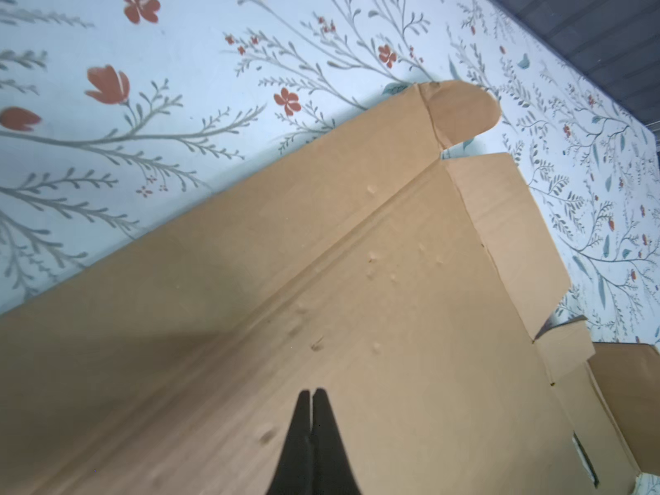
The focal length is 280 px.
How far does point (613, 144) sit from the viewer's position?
395mm

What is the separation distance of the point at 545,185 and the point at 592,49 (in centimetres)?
24.6

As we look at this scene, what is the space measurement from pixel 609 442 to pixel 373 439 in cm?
29.6

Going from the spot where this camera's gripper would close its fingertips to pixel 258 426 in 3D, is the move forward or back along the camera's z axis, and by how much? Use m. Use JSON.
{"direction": "forward", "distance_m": 0.029}

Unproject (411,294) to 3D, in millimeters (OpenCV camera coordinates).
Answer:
(50, 28, 177)

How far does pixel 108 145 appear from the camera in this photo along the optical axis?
0.11 m

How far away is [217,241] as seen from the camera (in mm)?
120

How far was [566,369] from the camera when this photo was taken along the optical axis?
0.26 metres

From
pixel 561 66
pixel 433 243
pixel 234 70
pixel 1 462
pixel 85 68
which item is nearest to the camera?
pixel 1 462

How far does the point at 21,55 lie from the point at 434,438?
0.26 metres

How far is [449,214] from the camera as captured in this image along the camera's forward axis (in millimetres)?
203

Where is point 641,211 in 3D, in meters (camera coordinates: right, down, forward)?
(0.434, -0.047, 0.420)

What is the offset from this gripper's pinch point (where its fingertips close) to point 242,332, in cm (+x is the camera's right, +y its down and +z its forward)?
(-3.2, -1.6, 2.8)

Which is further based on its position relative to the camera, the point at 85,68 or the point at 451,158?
the point at 451,158

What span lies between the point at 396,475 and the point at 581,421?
0.727 feet

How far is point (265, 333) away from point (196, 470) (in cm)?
5.5

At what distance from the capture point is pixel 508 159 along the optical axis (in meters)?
0.23

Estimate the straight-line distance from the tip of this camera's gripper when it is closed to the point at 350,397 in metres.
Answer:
0.06

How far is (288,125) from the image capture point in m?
0.15

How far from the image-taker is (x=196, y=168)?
123 millimetres

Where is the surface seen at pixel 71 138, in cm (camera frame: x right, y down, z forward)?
(-10.0, -3.9, 10.0)

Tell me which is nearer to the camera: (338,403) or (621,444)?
(338,403)

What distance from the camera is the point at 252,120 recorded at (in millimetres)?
139

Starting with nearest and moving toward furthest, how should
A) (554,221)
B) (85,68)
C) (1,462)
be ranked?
(1,462), (85,68), (554,221)

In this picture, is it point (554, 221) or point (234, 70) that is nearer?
point (234, 70)

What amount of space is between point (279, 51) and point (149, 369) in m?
0.16

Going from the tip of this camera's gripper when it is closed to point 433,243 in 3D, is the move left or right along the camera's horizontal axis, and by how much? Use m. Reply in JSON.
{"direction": "right", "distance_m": 0.076}
